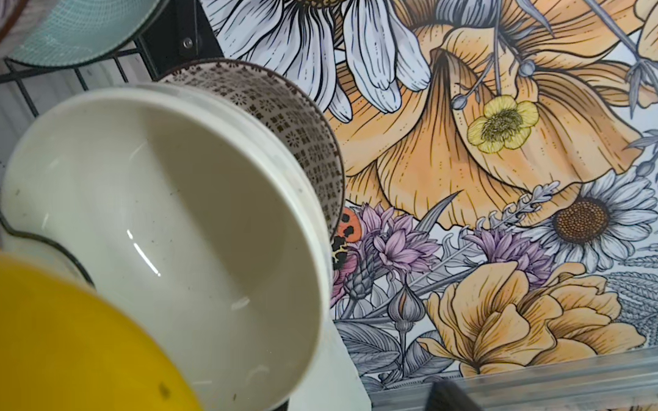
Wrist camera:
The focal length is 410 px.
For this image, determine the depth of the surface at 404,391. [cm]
Close to 64.5 centimeters.
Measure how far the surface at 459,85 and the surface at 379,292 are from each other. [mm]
Somewhere around 266 millimeters.
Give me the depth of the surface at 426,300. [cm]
The surface at 426,300 sits about 57.0 centimeters away.
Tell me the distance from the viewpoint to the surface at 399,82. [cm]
It's roughly 43.3 centimeters from the lens.
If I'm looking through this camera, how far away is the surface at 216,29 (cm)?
40.5 centimeters from the camera.
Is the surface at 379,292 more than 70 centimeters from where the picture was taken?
no
